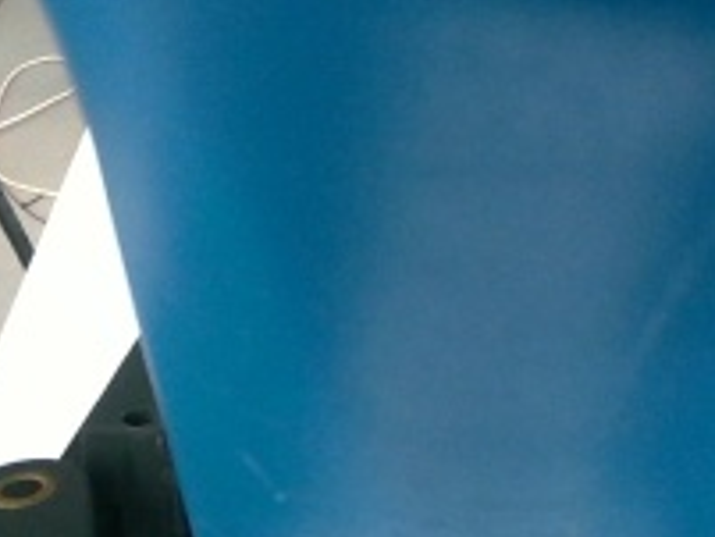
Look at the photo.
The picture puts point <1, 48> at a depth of 2.47 m.
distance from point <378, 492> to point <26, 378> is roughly 0.34 m
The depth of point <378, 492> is 0.06 m.
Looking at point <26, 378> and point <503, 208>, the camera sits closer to point <503, 208>.
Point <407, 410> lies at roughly 0.05 m from the camera.
